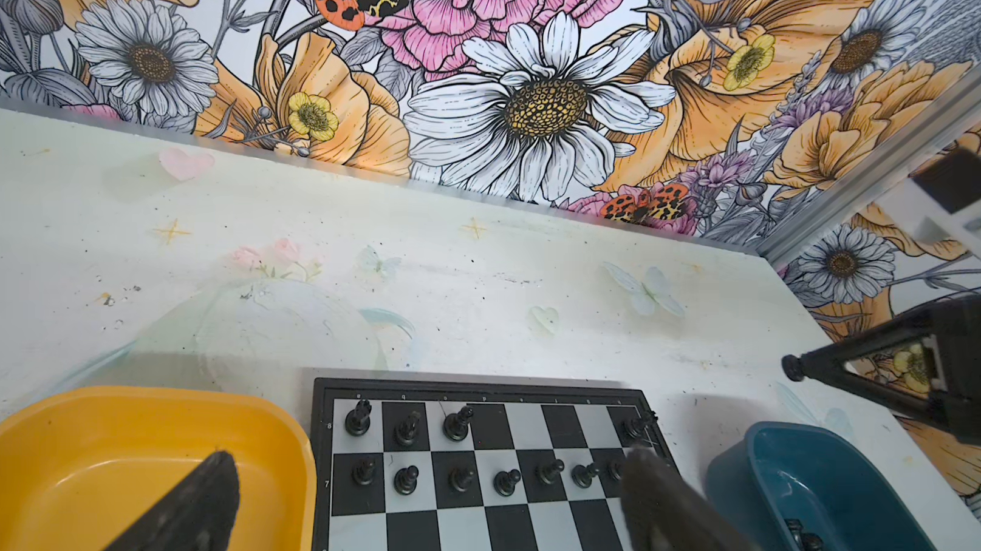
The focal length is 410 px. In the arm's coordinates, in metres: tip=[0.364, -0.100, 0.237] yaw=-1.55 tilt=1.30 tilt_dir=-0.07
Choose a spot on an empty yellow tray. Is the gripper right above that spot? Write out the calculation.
Empty yellow tray: pixel (84, 491)
Where the gripper would land: below the image
Offset right in the image ≈ -0.140 m
Offset up in the image ≈ 0.049 m
Image right, in the arm's axes = (cos(yaw), sin(yaw)) = (cos(-1.55), sin(-1.55)) = (0.021, -1.000)
Image up, in the arm's axes = (-sin(yaw), cos(yaw)) = (1.000, 0.021)
Move = offset right * image right + offset up * image up = -0.140 * (0.021, -1.000) + 0.049 * (1.000, 0.021) = (0.046, 0.141) m
Goal = tip + move = (0.364, -0.100) + (0.046, 0.141) = (0.410, 0.041) m
Distance to move = sqrt(0.046^2 + 0.141^2) = 0.148 m
Lined up (within 0.02 m)? 0.148 >= 0.02, so no
